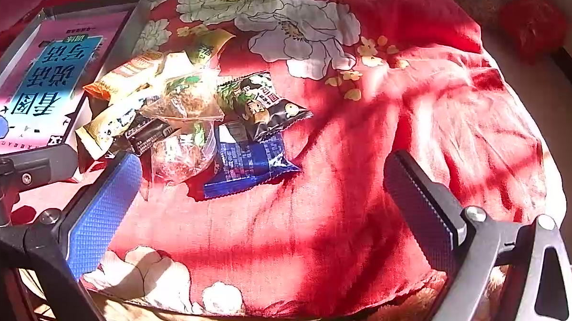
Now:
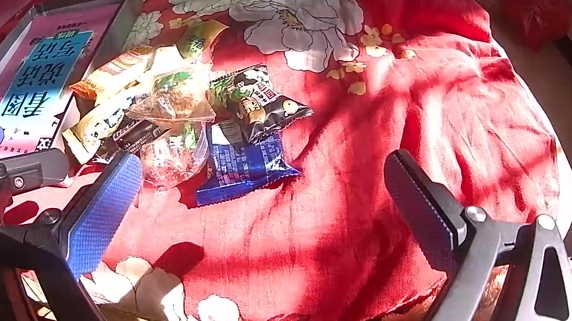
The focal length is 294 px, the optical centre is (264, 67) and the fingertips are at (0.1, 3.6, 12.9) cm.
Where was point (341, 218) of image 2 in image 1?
[337, 211]
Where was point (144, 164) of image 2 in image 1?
[154, 160]
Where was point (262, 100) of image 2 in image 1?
[266, 103]
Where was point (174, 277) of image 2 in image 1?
[181, 266]
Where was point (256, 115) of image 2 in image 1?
[261, 117]
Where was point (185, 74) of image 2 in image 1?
[195, 78]
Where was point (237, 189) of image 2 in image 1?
[242, 184]
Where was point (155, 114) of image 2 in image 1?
[167, 114]
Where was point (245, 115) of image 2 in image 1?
[251, 117]
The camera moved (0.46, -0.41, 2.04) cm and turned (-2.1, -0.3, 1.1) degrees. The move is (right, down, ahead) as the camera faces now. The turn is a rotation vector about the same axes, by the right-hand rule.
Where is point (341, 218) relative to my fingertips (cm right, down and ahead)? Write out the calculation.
In image 1: (337, 211)
Lens distortion: too large to triangulate
Estimated depth: about 16.5 cm
Right of the camera: about 4.9 cm
Down from the camera: about 9.6 cm
Offset = (right, down, depth) - fingertips = (4.9, 9.6, 16.5) - (0.1, 3.6, 12.9) = (4.8, 6.0, 3.6) cm
Between the fingers? no
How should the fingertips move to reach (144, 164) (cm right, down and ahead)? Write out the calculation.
In image 1: (154, 160)
Lens distortion: too large to triangulate
Estimated depth: about 18.8 cm
Right of the camera: about -8.5 cm
Down from the camera: about 6.8 cm
Offset = (right, down, depth) - fingertips = (-8.5, 6.8, 18.8) - (0.1, 3.6, 12.9) = (-8.6, 3.2, 5.9) cm
Between the fingers? no
